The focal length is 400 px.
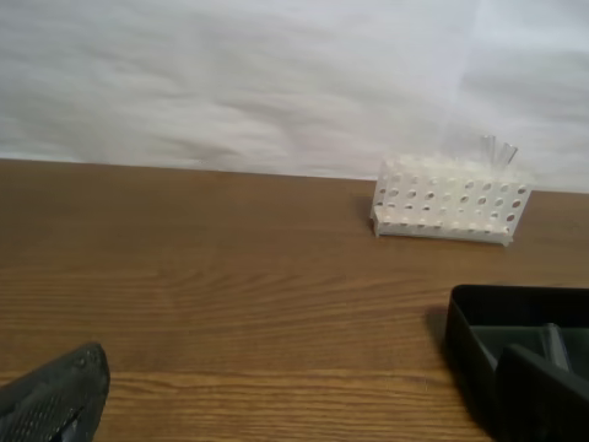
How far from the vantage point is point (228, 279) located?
40.5 cm

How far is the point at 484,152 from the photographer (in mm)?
638

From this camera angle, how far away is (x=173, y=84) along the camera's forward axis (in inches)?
22.22

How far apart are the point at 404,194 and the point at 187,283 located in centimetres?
27.0

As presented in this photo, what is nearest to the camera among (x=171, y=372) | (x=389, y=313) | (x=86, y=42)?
(x=171, y=372)

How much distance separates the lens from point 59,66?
545 mm

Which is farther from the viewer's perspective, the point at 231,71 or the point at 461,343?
the point at 231,71

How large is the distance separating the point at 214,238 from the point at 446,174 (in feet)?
0.932

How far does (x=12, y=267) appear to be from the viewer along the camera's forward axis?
0.391 m

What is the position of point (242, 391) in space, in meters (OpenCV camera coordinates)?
(-0.038, 0.126, 0.293)

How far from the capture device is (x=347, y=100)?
586 mm

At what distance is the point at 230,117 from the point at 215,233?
206 millimetres

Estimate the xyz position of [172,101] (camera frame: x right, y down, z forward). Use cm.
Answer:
(-17.7, -17.3, 57.7)

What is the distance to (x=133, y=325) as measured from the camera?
33.9cm

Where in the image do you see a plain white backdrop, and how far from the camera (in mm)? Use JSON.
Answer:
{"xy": [160, 74], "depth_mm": 557}

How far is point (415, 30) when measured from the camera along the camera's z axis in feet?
1.788

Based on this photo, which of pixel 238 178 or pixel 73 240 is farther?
pixel 238 178

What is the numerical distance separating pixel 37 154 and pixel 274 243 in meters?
0.415
